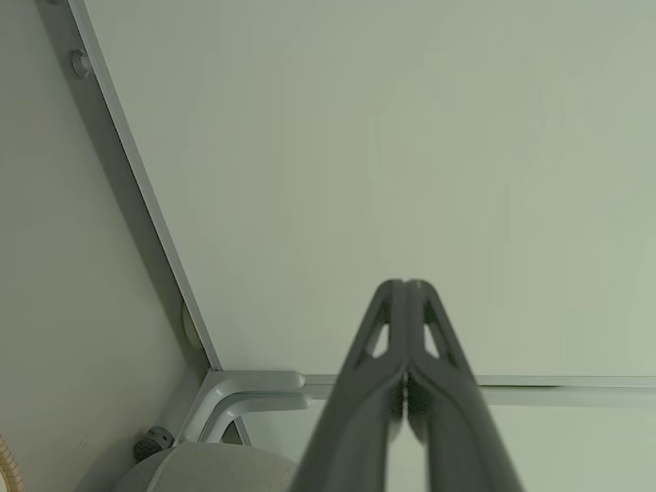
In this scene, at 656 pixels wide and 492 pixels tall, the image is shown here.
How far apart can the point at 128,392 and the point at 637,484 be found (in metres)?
1.05

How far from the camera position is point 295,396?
3.170ft

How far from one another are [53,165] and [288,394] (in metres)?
0.56

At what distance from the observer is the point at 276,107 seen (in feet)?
2.14

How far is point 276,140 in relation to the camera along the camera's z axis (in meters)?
0.68

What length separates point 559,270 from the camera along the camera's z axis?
0.71 metres

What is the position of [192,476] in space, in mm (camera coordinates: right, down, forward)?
(-184, 316, 677)

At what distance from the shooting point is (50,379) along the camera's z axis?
66.2 centimetres

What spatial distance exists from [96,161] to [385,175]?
0.43m

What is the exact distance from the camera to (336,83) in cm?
62.1

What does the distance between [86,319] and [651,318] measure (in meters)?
0.86

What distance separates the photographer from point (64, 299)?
2.271 ft

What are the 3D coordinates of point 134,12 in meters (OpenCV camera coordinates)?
(-0.229, -0.280, 0.621)

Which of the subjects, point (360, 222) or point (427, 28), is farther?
point (360, 222)

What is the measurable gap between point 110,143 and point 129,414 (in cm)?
42.8

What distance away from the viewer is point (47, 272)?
2.184 ft

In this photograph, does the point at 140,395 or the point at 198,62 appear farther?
the point at 140,395

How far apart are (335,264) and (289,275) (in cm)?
8.2

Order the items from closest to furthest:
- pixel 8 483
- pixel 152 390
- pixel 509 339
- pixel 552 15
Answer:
pixel 8 483 < pixel 552 15 < pixel 509 339 < pixel 152 390

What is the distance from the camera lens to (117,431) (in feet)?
2.57

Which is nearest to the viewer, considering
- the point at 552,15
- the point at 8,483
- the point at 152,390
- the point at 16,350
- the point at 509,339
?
the point at 8,483

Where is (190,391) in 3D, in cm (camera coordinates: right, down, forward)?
(-27.0, 29.0, 99.6)

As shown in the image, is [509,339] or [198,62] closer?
[198,62]
